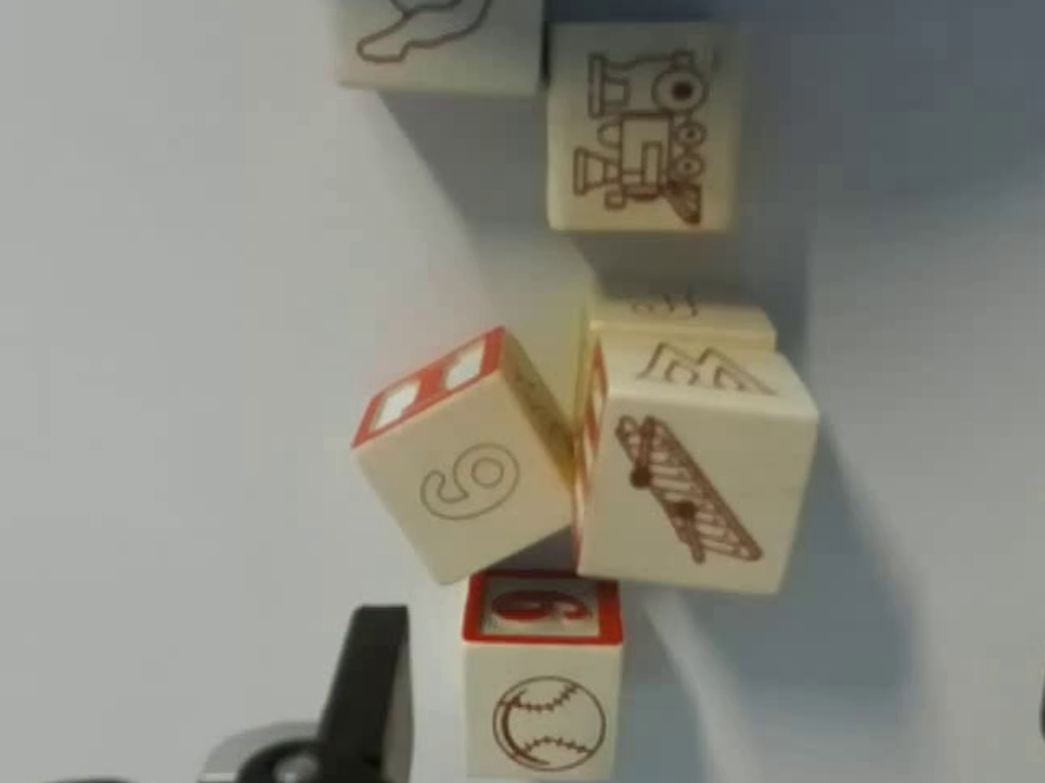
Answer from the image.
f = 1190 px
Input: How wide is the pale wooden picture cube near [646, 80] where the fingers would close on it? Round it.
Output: 0.03 meters
